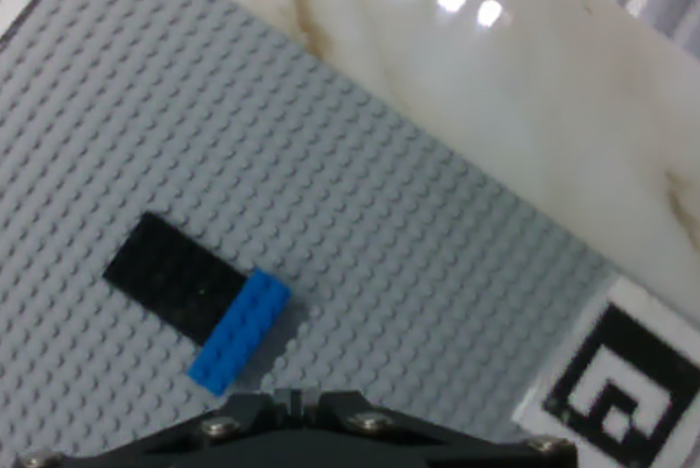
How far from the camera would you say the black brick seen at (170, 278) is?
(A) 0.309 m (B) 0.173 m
A
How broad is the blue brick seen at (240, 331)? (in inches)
0.7 in
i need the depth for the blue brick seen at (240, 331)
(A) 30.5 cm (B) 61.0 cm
A
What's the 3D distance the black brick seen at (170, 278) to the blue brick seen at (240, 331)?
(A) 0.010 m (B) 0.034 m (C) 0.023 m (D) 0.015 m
B
